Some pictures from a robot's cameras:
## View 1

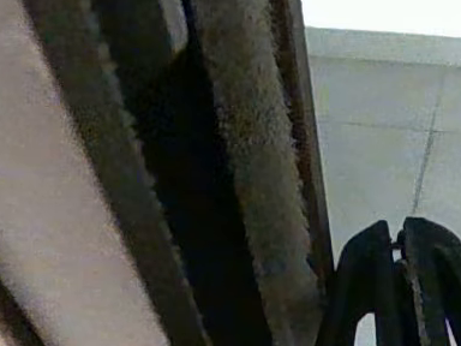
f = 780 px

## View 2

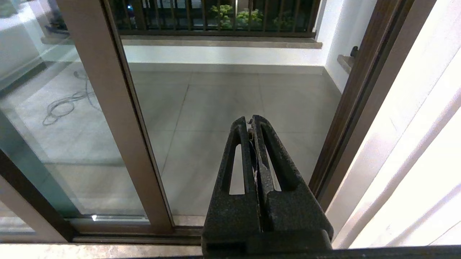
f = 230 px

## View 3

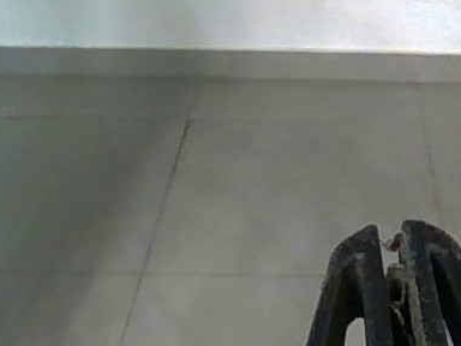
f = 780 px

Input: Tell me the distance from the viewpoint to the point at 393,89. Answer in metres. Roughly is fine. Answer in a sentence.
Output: From the look of it, the point at 393,89 is 1.8 meters from the camera.
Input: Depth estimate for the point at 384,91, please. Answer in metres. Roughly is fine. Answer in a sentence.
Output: The camera depth at the point at 384,91 is 1.8 meters.
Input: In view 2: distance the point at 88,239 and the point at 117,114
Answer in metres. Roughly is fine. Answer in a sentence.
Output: Measured point to point, the point at 88,239 and the point at 117,114 are 0.7 meters apart.
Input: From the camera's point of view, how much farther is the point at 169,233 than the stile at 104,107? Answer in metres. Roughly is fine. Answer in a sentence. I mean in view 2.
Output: The point at 169,233 is farther from the camera than the stile at 104,107 by 0.4 meters.
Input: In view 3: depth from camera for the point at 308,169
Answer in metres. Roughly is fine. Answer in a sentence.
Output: The camera depth at the point at 308,169 is 1.6 meters.
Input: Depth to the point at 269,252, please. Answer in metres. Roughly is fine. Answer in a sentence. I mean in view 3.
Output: The point at 269,252 has a depth from the camera of 1.4 meters.
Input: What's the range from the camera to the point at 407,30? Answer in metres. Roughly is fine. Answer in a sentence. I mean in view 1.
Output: The distance from the camera to the point at 407,30 is 1.7 meters.
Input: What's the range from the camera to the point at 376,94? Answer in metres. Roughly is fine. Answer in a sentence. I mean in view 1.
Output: The point at 376,94 sits 1.7 meters from the camera.
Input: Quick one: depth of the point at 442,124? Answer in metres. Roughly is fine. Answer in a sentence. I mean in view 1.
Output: The camera is separated from the point at 442,124 by 1.5 meters.
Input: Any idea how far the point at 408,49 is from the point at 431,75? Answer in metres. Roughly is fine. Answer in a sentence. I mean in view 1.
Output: The 3D distance between the point at 408,49 and the point at 431,75 comes to 0.1 meters.
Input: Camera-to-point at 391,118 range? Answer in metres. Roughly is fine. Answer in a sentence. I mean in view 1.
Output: The estimated depth of the point at 391,118 from the camera is 1.6 meters.
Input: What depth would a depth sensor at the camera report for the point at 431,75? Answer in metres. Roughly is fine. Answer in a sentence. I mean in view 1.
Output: Measured from the camera, the point at 431,75 is 1.6 meters away.
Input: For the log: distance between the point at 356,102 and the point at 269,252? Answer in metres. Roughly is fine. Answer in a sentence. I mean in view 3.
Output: The point at 356,102 and the point at 269,252 are 0.5 meters apart.
